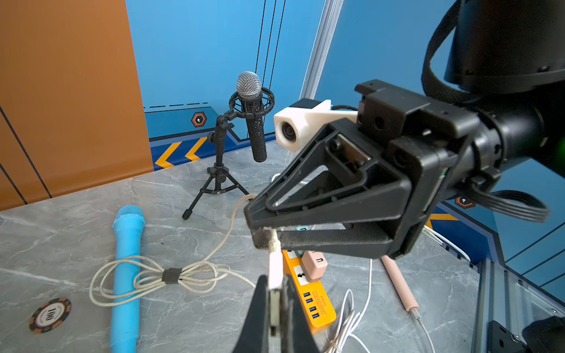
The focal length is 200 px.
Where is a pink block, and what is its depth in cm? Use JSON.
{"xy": [315, 264], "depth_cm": 33.9}
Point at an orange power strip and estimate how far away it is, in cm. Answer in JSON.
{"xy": [316, 305], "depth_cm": 33.4}
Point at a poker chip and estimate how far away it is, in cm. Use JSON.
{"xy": [51, 314], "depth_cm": 27.2}
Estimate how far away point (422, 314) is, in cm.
39.3
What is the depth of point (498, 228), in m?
0.52
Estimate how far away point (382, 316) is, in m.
0.37
